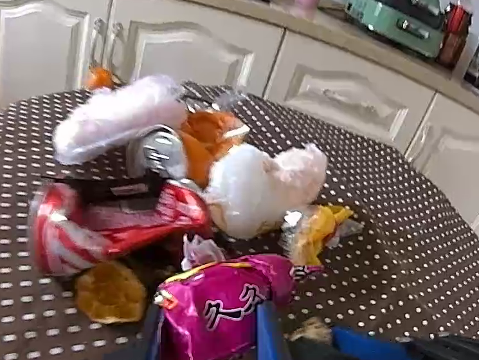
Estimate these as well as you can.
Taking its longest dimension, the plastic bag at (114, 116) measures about 111 millimeters.
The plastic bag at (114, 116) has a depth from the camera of 296 millimeters.
